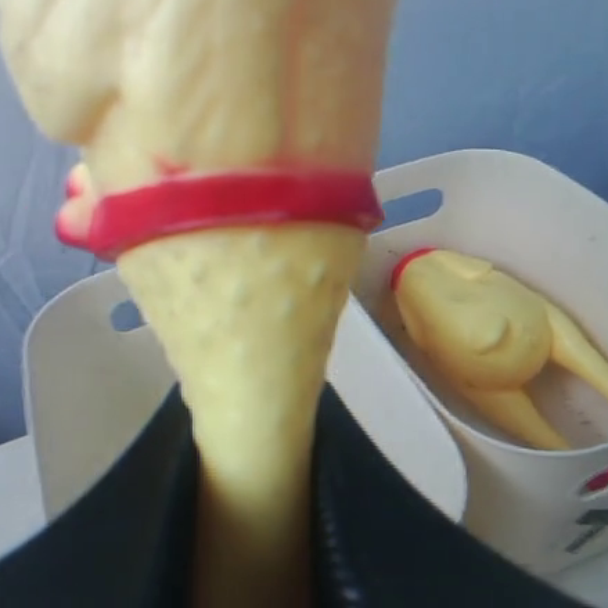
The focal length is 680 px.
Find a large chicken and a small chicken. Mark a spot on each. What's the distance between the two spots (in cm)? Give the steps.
Large chicken: at (211, 71), depth ≈ 8.1 cm
Small chicken: at (488, 331), depth ≈ 42.8 cm
Offset in the image plane ≈ 17.2 cm
Depth offset = 42.8 − 8.1 = 34.7 cm
Straight-line distance = √(offset in the image plane² + depth offset²) = √(17.2² + 34.7²) = 38.7 cm
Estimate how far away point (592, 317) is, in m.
0.451
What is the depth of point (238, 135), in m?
0.084
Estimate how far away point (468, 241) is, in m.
0.544
